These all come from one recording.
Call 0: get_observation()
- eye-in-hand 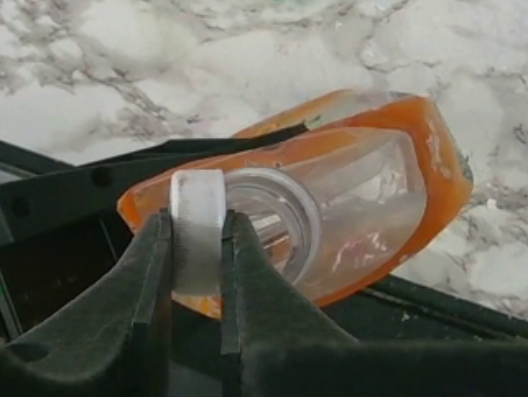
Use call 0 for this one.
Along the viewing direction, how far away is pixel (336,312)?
about 0.523 m
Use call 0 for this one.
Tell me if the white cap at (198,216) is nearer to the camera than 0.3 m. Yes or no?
yes
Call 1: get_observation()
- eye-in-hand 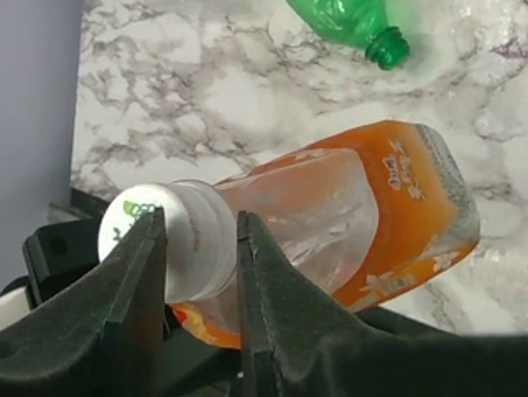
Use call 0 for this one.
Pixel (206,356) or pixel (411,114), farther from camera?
pixel (206,356)
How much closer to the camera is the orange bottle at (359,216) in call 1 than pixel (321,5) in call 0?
0.277 m
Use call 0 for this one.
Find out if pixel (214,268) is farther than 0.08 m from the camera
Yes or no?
yes
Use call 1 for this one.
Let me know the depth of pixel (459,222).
about 0.224 m
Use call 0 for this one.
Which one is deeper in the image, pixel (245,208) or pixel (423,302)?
pixel (423,302)
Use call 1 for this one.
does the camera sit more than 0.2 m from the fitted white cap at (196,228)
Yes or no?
no
